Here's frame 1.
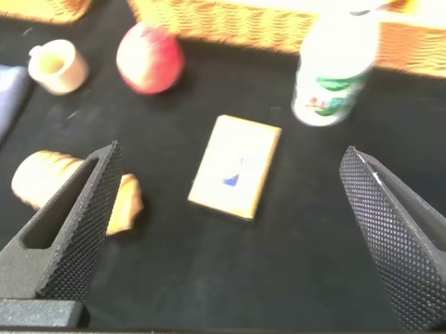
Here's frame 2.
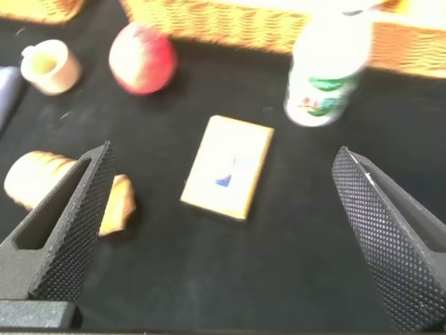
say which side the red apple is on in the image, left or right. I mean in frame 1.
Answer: left
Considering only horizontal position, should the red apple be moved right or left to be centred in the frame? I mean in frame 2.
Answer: right
